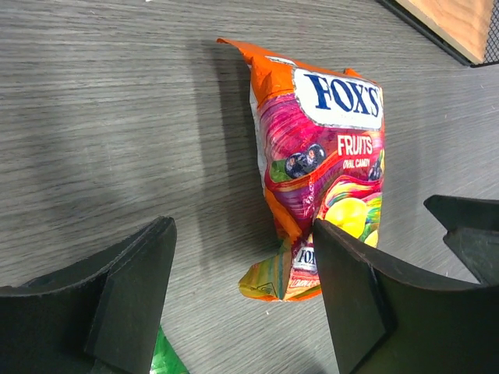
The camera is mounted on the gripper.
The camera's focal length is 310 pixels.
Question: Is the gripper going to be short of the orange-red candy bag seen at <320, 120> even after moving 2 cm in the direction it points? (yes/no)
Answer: Yes

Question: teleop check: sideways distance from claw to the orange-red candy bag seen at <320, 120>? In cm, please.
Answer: Roughly 3.8 cm right.

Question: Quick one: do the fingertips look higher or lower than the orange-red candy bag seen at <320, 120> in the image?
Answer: The fingertips are lower in the image.

